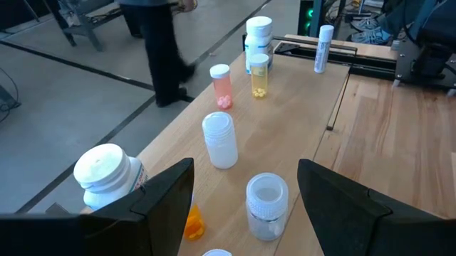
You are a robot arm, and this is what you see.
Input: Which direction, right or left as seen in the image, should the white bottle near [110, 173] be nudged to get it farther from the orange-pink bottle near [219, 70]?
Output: left
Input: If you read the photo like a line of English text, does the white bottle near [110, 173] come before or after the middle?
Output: before
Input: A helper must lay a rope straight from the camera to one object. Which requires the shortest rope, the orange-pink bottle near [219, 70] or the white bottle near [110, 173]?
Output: the white bottle
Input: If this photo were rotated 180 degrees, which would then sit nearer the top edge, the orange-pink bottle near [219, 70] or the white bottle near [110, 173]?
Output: the white bottle
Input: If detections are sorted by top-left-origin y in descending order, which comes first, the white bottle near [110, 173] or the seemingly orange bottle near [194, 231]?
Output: the seemingly orange bottle
